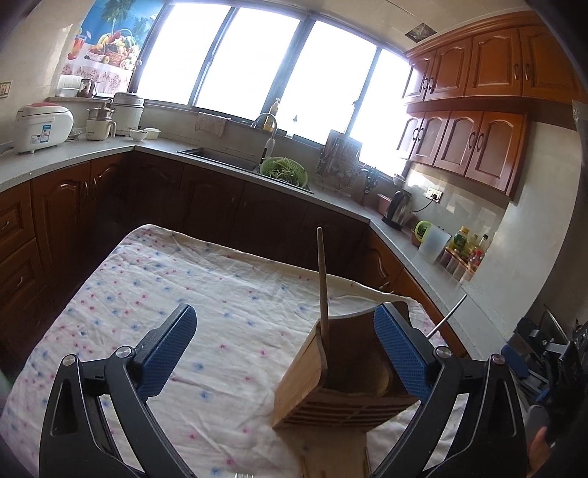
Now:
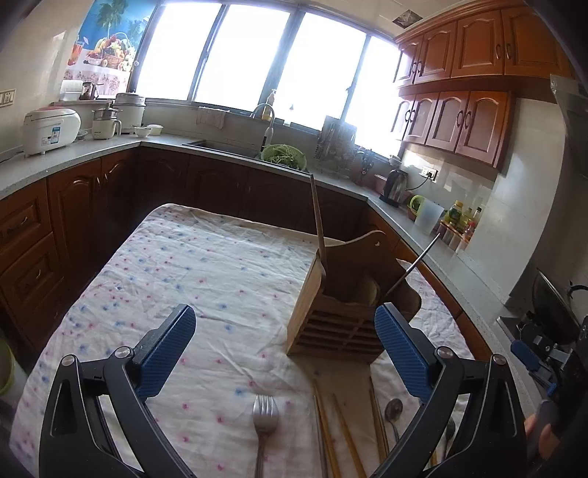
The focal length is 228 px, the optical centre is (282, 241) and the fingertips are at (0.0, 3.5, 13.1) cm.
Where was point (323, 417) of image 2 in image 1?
out of view
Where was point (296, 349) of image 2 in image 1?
[283, 425]
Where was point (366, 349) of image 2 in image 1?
[365, 423]
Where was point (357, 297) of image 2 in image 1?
[360, 368]
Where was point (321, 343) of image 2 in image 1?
[313, 422]
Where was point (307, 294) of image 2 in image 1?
[302, 372]
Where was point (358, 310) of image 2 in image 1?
[363, 399]
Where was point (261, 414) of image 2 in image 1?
out of view
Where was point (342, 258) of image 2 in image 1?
[346, 330]
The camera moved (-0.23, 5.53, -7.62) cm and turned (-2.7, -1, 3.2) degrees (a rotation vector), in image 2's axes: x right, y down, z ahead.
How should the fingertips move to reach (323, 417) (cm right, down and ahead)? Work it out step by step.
Same point in image 1: out of view, so can't triangulate
Depth by eye ≈ 21.1 cm
Right of the camera ≈ 4.9 cm
Down from the camera ≈ 21.3 cm
From the fingertips = (right, down, depth) - fingertips = (4.9, 21.3, 21.1) - (0.0, 3.5, 13.1) = (4.9, 17.8, 8.0) cm
Between the fingers? no
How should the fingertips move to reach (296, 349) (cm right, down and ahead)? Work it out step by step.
Same point in image 1: (283, 425)
Lens distortion: too large to triangulate
Depth by eye ≈ 28.4 cm
Right of the camera ≈ 1.8 cm
Down from the camera ≈ 14.8 cm
From the fingertips = (right, down, depth) - fingertips = (1.8, 14.8, 28.4) - (0.0, 3.5, 13.1) = (1.8, 11.3, 15.3) cm
Between the fingers? no
